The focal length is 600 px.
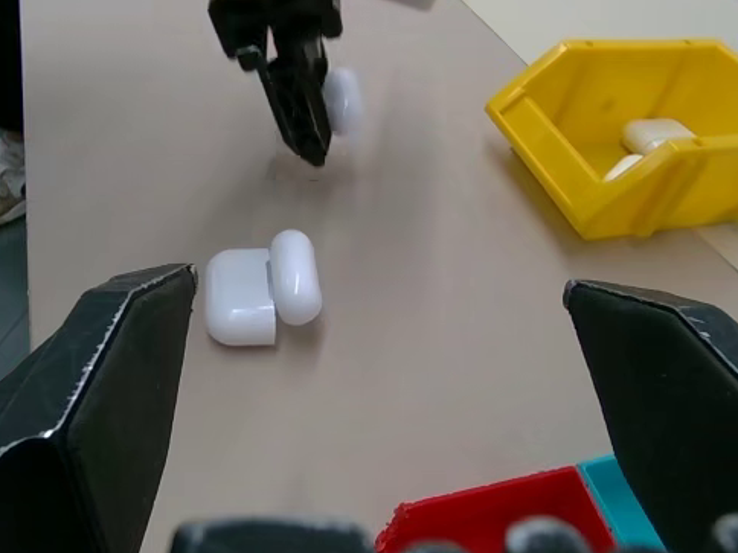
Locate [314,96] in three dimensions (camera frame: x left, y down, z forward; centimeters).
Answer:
(2.8, -9.4, 31.1)

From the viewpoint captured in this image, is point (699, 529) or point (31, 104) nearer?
point (699, 529)

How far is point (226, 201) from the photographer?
32.7 cm

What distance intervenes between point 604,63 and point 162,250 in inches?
11.73

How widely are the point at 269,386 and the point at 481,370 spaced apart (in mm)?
96

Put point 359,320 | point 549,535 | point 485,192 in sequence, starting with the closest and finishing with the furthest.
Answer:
point 549,535, point 359,320, point 485,192

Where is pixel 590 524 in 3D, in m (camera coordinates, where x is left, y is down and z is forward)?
(-0.075, 0.084, 0.209)

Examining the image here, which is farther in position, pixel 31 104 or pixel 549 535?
pixel 31 104

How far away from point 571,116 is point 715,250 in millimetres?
124

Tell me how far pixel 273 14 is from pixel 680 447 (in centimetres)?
26.8

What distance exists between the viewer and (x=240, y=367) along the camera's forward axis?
0.258 meters

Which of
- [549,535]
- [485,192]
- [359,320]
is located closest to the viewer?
[549,535]

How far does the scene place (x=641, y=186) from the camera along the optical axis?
0.324 meters

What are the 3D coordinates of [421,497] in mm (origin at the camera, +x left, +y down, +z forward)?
(-20, 83, 231)

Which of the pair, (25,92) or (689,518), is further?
(25,92)

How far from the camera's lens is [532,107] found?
371mm

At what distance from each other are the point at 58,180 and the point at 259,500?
0.684 feet

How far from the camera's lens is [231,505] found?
217mm

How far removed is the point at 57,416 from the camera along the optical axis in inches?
2.23

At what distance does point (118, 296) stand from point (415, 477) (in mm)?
186

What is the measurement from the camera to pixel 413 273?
0.315 meters

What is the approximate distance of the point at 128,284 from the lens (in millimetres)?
81

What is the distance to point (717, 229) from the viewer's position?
387 mm
